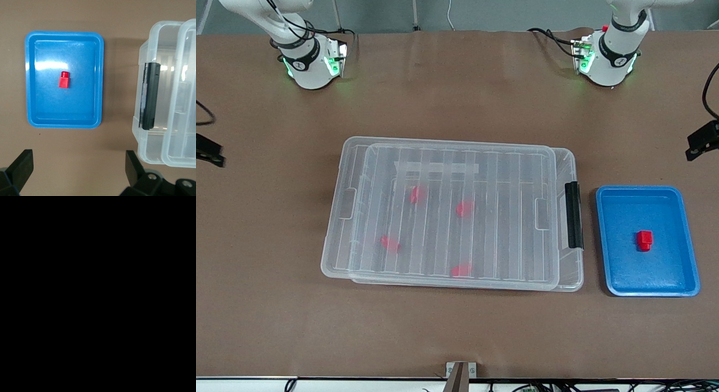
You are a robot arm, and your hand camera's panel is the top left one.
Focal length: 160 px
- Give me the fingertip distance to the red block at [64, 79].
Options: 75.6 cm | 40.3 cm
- 40.3 cm
